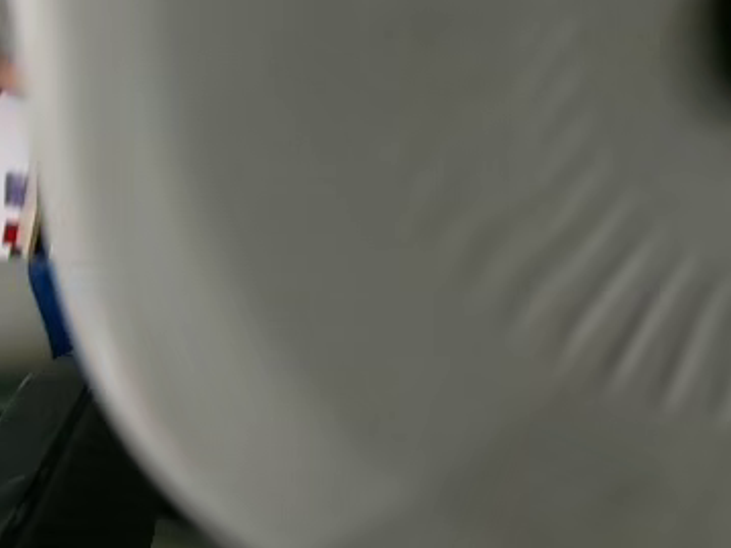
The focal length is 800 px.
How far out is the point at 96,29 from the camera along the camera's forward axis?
0.07m

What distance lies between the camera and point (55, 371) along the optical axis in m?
0.08

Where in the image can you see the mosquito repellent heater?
(563,178)

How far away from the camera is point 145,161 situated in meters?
0.07

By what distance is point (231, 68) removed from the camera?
70 millimetres

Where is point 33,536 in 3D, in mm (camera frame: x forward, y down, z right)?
(66, 21, -27)

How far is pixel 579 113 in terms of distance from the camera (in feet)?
0.24

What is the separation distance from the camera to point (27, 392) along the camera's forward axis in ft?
0.27

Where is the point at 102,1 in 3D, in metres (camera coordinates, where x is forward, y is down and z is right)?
(0.072, -0.025, -0.024)

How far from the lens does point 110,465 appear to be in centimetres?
7.8

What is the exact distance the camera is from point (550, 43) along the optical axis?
0.235ft
